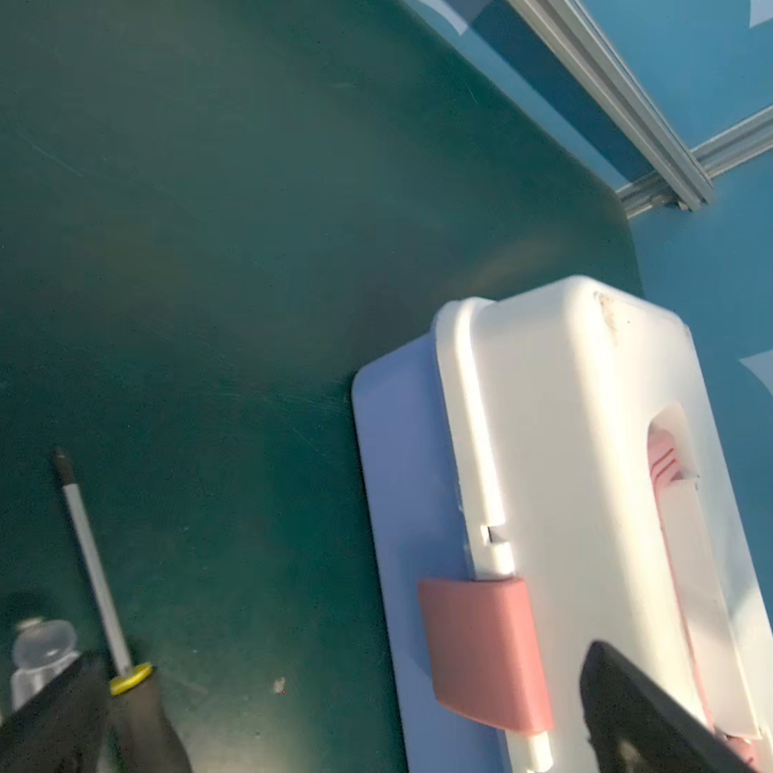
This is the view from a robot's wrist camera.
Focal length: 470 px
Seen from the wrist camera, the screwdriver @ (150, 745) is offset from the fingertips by 6cm left.
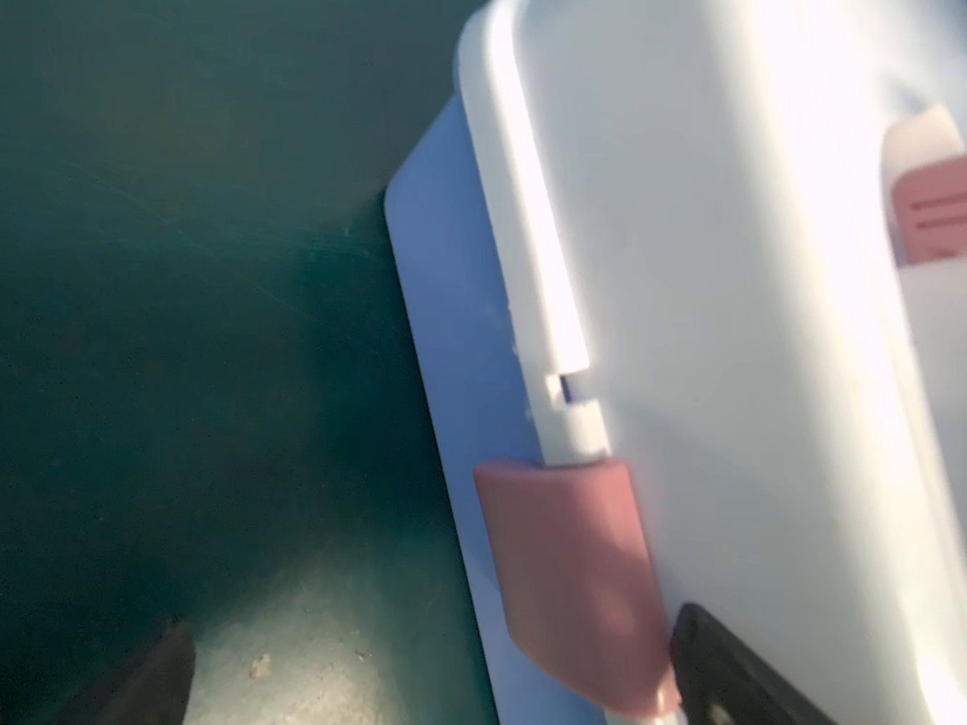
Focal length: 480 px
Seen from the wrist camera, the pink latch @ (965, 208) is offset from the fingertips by 10cm right.
